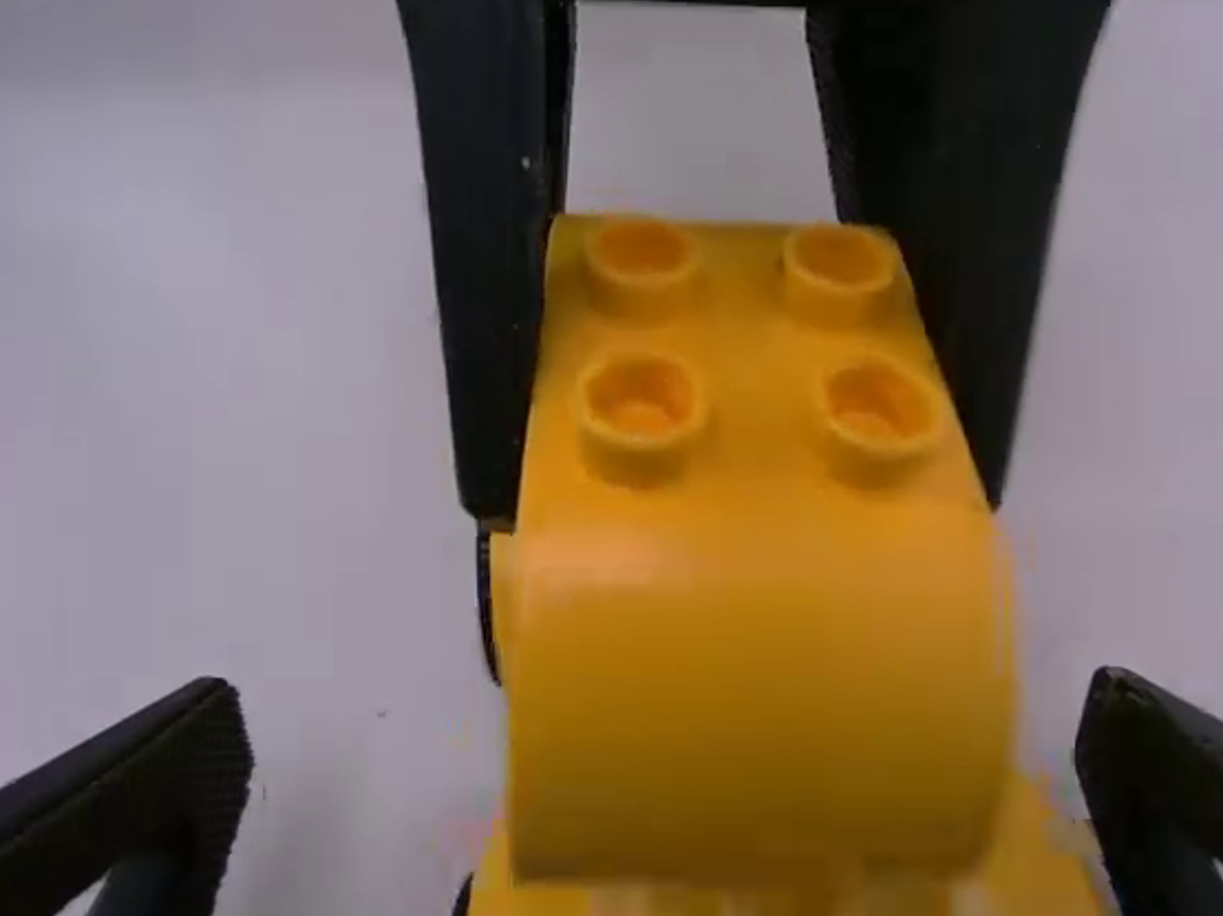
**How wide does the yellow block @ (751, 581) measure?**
3.1 centimetres

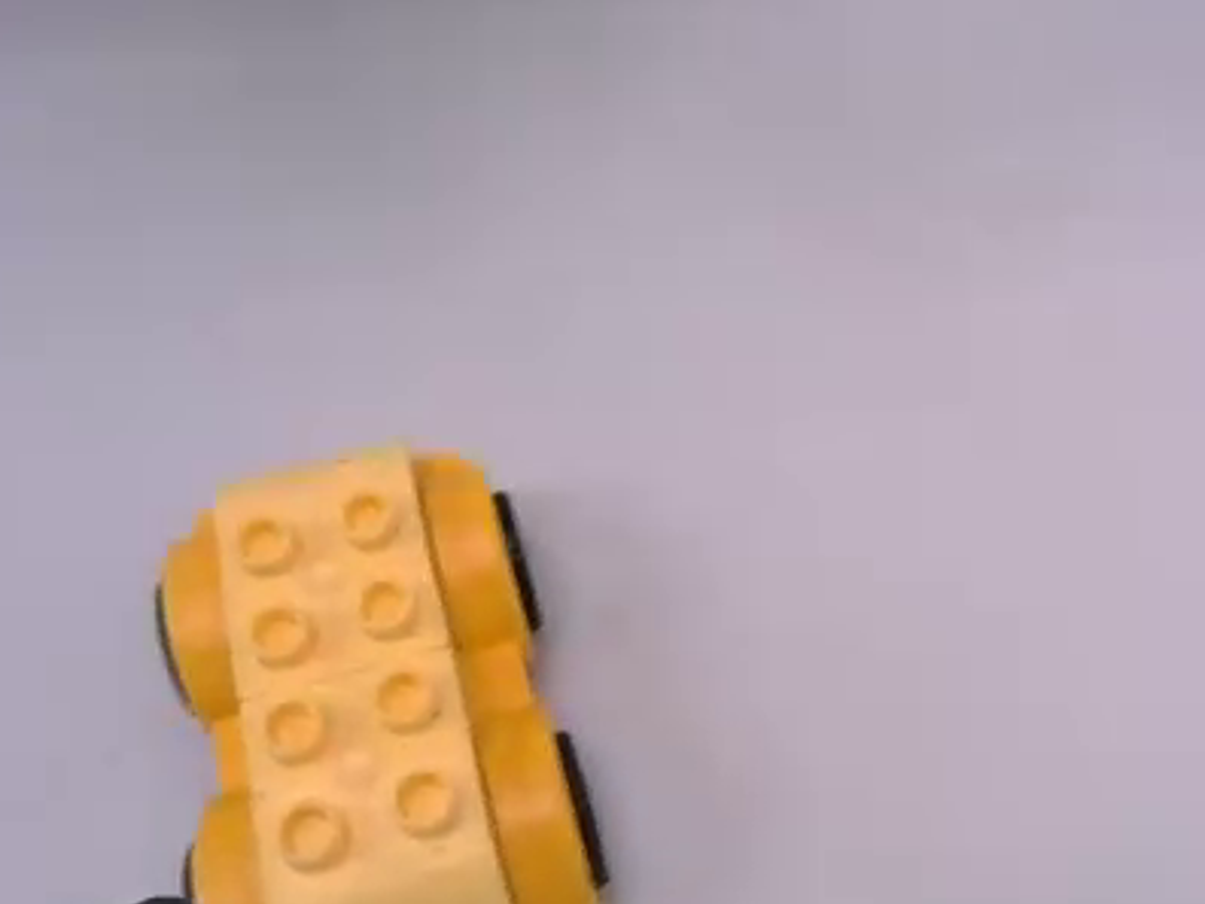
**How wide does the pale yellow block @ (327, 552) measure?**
3.1 centimetres

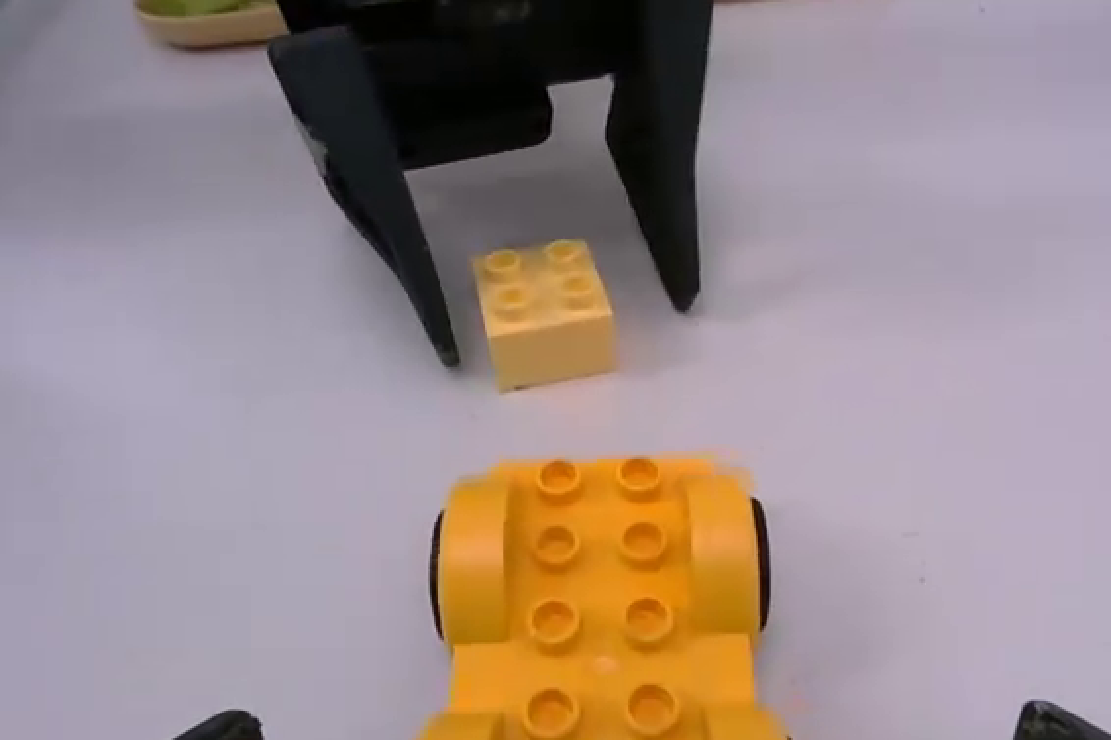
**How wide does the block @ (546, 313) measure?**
3.1 centimetres

